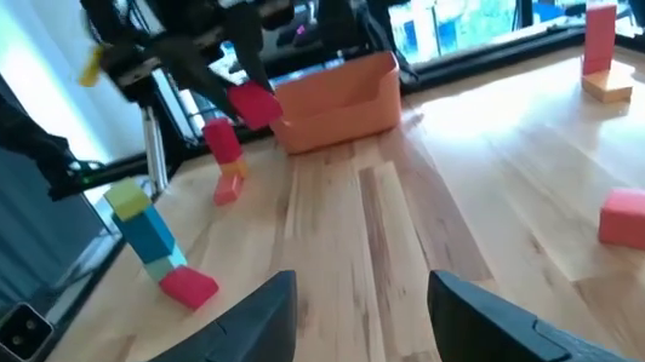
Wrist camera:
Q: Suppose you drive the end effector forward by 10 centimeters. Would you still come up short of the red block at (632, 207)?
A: Yes.
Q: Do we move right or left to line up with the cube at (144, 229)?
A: left
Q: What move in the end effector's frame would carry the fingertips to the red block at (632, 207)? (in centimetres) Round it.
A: 19 to the right, 3 down, 16 forward
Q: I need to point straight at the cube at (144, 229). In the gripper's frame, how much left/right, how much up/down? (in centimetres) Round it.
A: 19 to the left, 8 down
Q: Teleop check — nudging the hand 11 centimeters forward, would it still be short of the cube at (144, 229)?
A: Yes.
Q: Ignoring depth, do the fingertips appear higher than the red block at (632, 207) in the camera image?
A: No.
